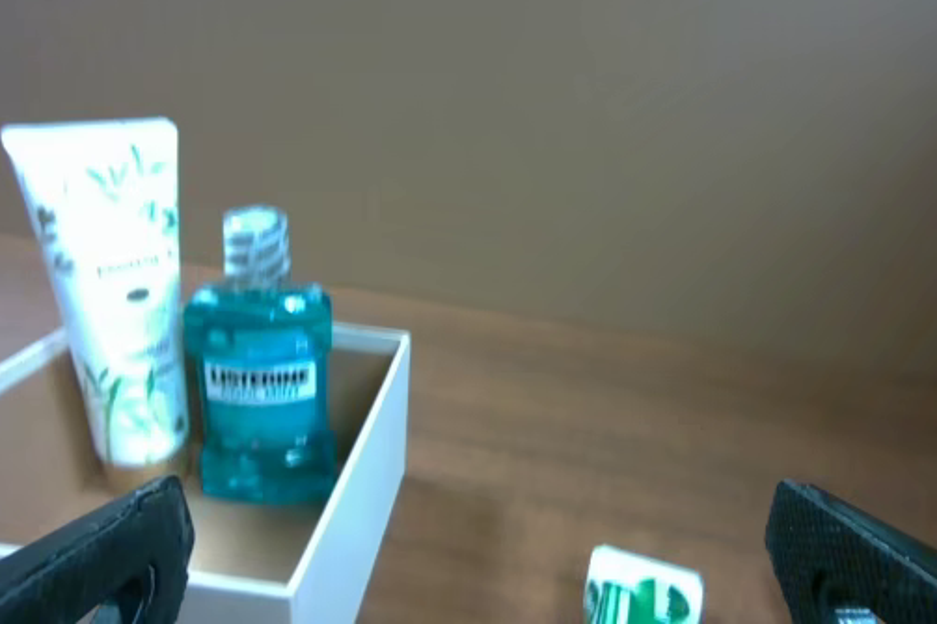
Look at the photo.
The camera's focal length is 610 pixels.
Q: As seen in the frame, should the white Pantene tube be carried up or down to reach the bottle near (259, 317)?
A: Down
Q: Tell me: right or left, which direction moves the gripper away from the bottle?
A: Right
Q: So in this shot, is the bottle right or left of the white Pantene tube?
A: Right
Q: To land on the box near (2, 464), should the white Pantene tube move up or down on screen?
A: Down
Q: The box near (2, 464) is the destination. Which way should the bottle be pushed: left or right?
A: Left
